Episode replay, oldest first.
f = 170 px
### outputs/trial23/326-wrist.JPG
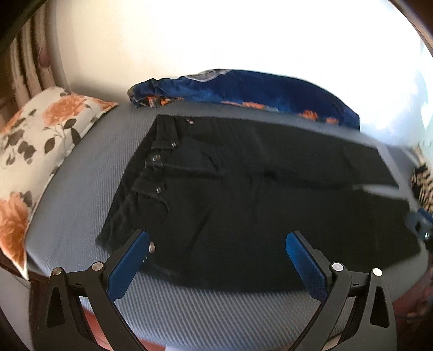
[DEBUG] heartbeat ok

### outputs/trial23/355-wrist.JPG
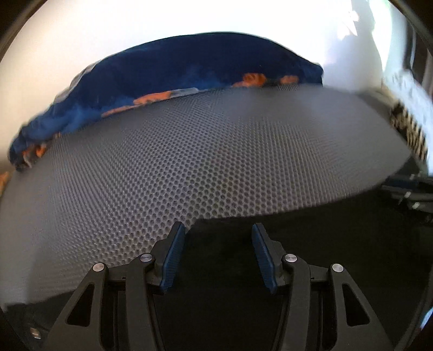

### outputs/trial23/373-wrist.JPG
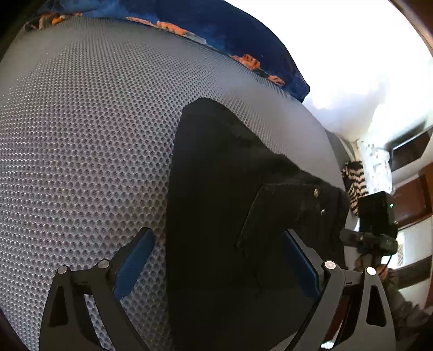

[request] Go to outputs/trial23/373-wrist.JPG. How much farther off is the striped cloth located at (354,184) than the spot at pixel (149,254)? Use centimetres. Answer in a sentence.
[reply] The depth offset of the striped cloth located at (354,184) relative to the spot at pixel (149,254) is 50.5 cm.
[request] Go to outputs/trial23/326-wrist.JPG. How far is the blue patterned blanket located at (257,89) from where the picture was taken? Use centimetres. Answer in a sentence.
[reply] The camera sees the blue patterned blanket located at (257,89) at a depth of 40.8 cm.
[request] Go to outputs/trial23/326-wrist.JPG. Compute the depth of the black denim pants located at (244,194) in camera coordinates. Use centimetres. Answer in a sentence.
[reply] The z-distance from the camera to the black denim pants located at (244,194) is 27.0 cm.
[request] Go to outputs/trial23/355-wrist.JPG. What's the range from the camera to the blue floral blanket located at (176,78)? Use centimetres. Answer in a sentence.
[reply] From where the picture was taken, the blue floral blanket located at (176,78) is about 21.6 cm away.
